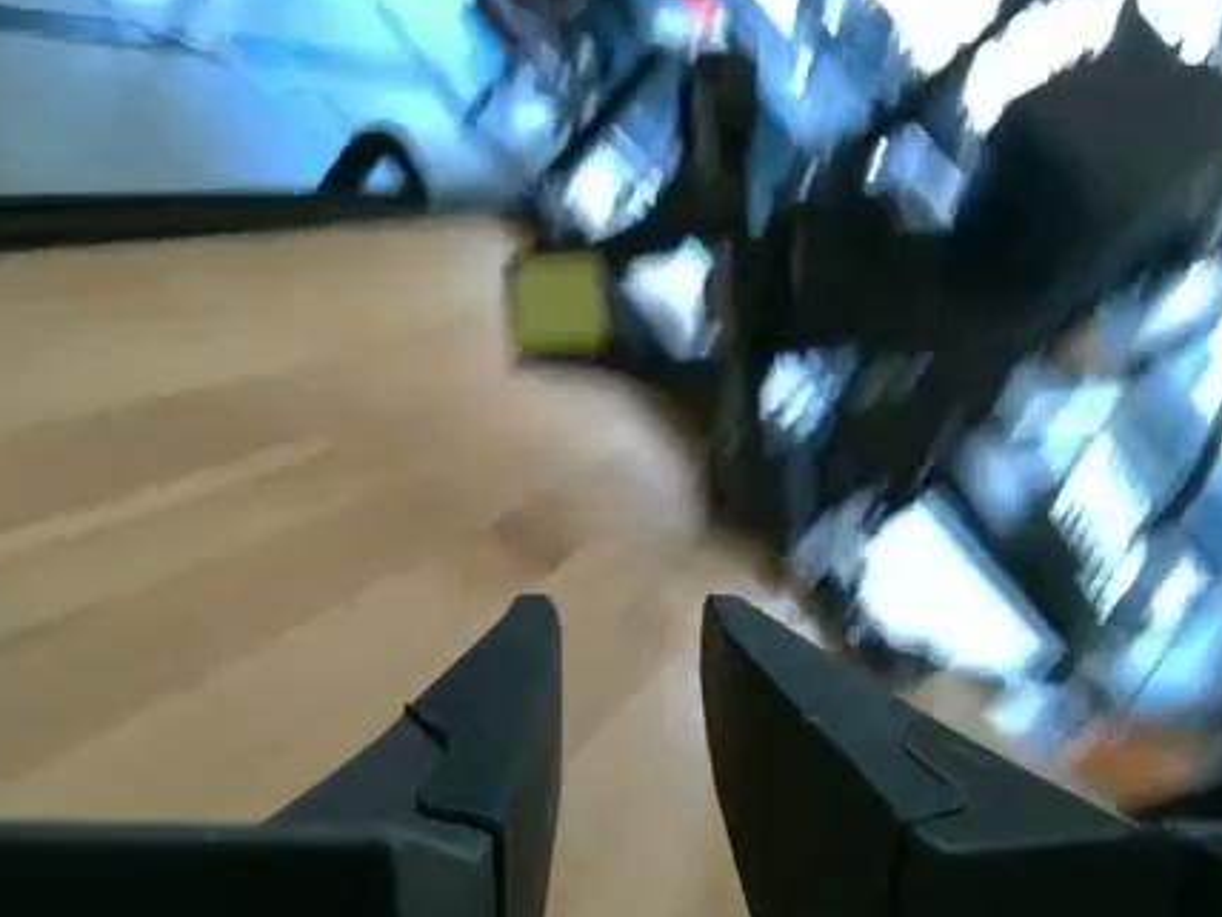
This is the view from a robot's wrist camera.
- Judging by the image, how wide do you think the yellow block near <558, 281> is?
- Roughly 3.6cm.
